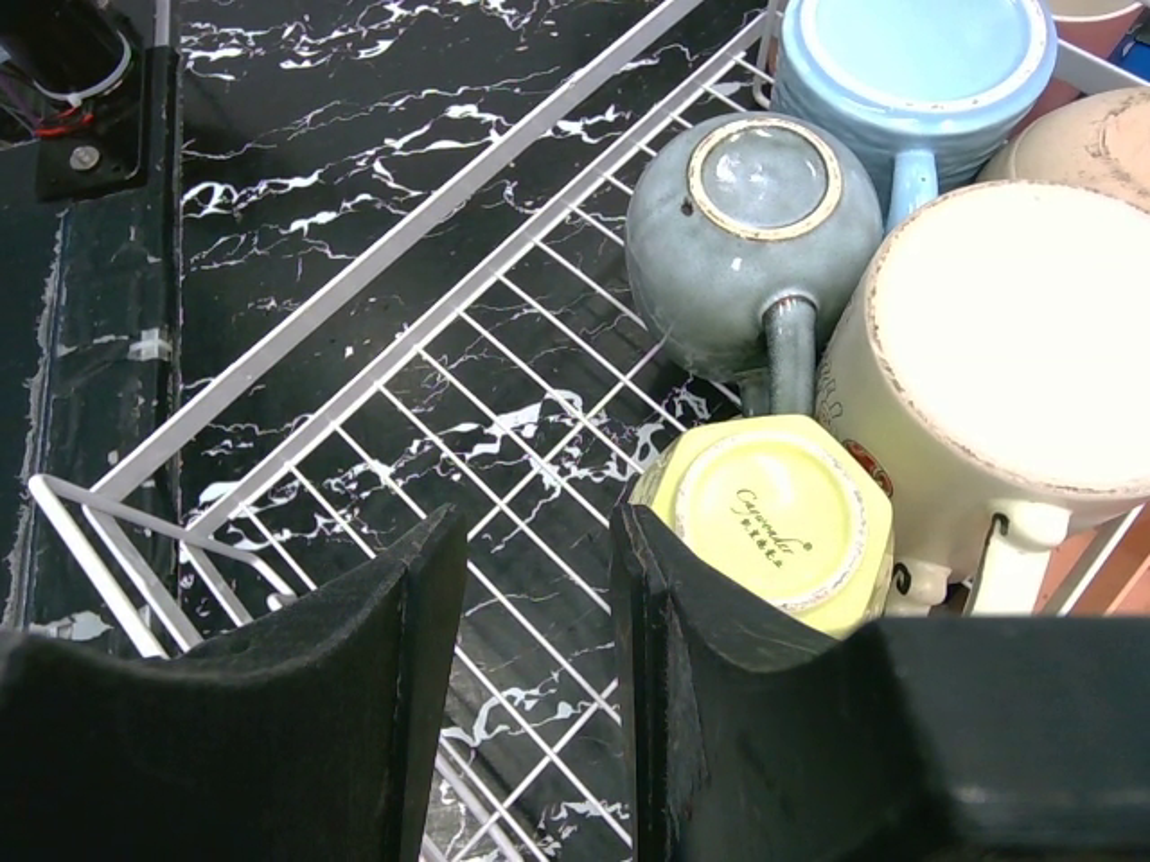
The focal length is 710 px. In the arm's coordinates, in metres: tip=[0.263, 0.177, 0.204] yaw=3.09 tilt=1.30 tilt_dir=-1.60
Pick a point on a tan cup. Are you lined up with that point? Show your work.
Tan cup: pixel (1104, 31)
Where the gripper would land if lowered vertically: (585, 643)
Offset right in the image ≈ 0.235 m
Offset up in the image ≈ 0.238 m
Image right, in the arm's axes = (cos(yaw), sin(yaw)) = (cos(3.09), sin(3.09)) = (-0.999, 0.052)
Image up, in the arm's axes = (-sin(yaw), cos(yaw)) = (-0.052, -0.999)
Move = offset right × image right + offset up × image up = 0.235 × (-0.999, 0.052) + 0.238 × (-0.052, -0.999) = (-0.247, -0.226) m
Target = tip + move = (0.263, 0.177) + (-0.247, -0.226) = (0.016, -0.049) m
Distance to move = √((-0.247)² + (-0.226)²) = 0.335 m
Lined up (within 0.02 m)? 0.335 ≥ 0.02, so no
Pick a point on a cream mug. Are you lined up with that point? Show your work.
Cream mug: pixel (1091, 144)
Where the gripper would land if lowered vertically: (585, 643)
Offset right in the image ≈ 0.182 m
Offset up in the image ≈ 0.142 m
Image right, in the arm's axes = (cos(yaw), sin(yaw)) = (cos(3.09), sin(3.09)) = (-0.999, 0.052)
Image up, in the arm's axes = (-sin(yaw), cos(yaw)) = (-0.052, -0.999)
Move = offset right × image right + offset up × image up = 0.182 × (-0.999, 0.052) + 0.142 × (-0.052, -0.999) = (-0.189, -0.132) m
Target = tip + move = (0.263, 0.177) + (-0.189, -0.132) = (0.074, 0.045) m
Distance to move = √((-0.189)² + (-0.132)²) = 0.231 m
Lined up (within 0.02 m)? 0.231 ≥ 0.02, so no
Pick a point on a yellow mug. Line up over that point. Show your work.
Yellow mug: pixel (764, 494)
Where the gripper would land if lowered vertically: (585, 643)
Offset right in the image ≈ 0.053 m
Offset up in the image ≈ 0.014 m
Image right, in the arm's axes = (cos(yaw), sin(yaw)) = (cos(3.09), sin(3.09)) = (-0.999, 0.052)
Image up, in the arm's axes = (-sin(yaw), cos(yaw)) = (-0.052, -0.999)
Move = offset right × image right + offset up × image up = 0.053 × (-0.999, 0.052) + 0.014 × (-0.052, -0.999) = (-0.054, -0.011) m
Target = tip + move = (0.263, 0.177) + (-0.054, -0.011) = (0.209, 0.166) m
Distance to move = √((-0.054)² + (-0.011)²) = 0.055 m
Already lined up (within 0.02 m)? 0.055 ≥ 0.02, so no
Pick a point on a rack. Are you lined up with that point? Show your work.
Rack: pixel (241, 570)
Where the gripper would land if lowered vertically: (585, 643)
Offset right in the image ≈ -0.169 m
Offset up in the image ≈ 0.038 m
Image right, in the arm's axes = (cos(yaw), sin(yaw)) = (cos(3.09), sin(3.09)) = (-0.999, 0.052)
Image up, in the arm's axes = (-sin(yaw), cos(yaw)) = (-0.052, -0.999)
Move = offset right × image right + offset up × image up = -0.169 × (-0.999, 0.052) + 0.038 × (-0.052, -0.999) = (0.167, -0.047) m
Target = tip + move = (0.263, 0.177) + (0.167, -0.047) = (0.430, 0.130) m
Distance to move = √(0.167² + (-0.047)²) = 0.173 m
Lined up (within 0.02 m)? 0.173 ≥ 0.02, so no
